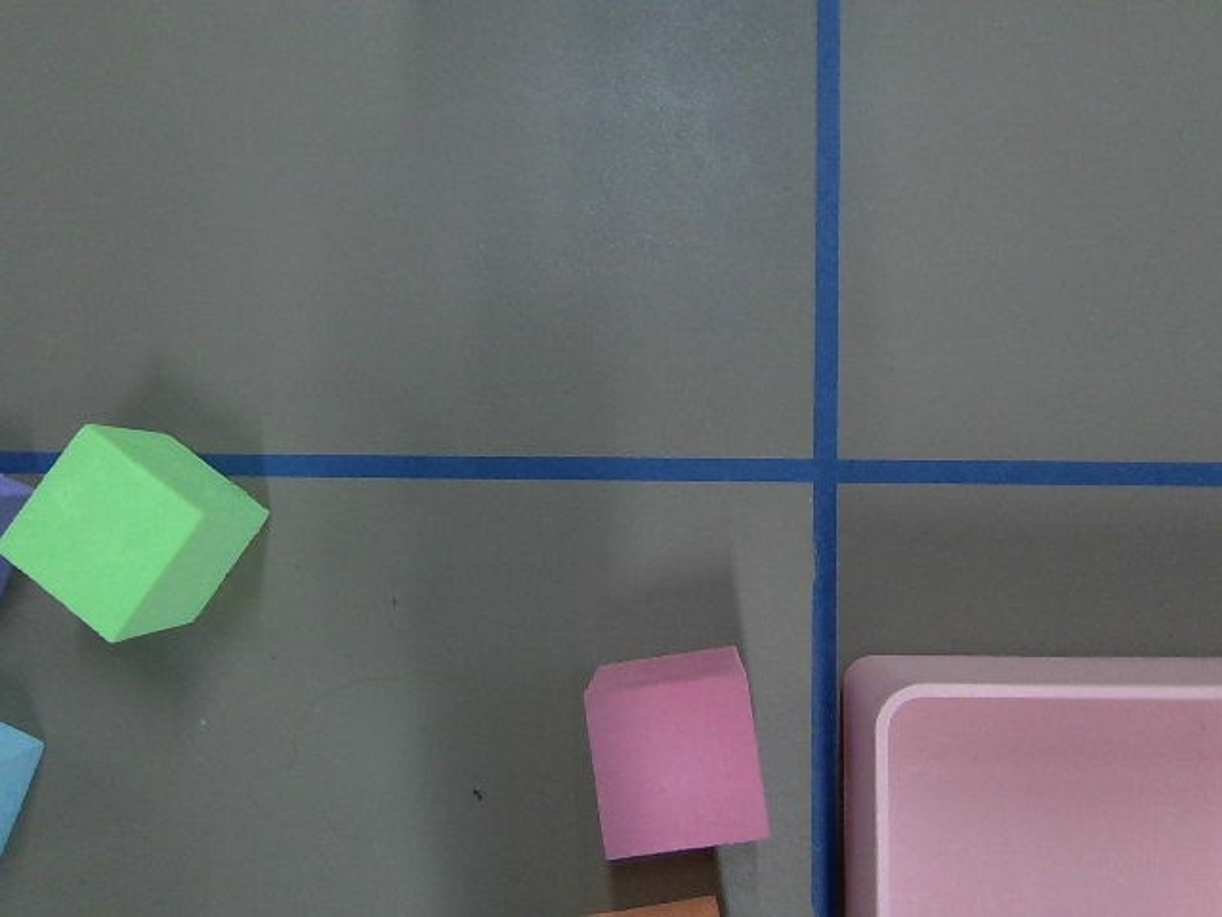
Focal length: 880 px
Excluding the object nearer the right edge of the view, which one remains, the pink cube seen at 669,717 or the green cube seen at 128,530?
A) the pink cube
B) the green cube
B
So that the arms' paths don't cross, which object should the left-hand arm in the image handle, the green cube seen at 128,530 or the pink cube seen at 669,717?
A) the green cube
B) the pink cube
A
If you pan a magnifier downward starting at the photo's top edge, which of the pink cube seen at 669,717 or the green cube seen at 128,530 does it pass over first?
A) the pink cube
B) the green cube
B
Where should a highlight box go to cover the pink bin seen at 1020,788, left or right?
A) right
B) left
A
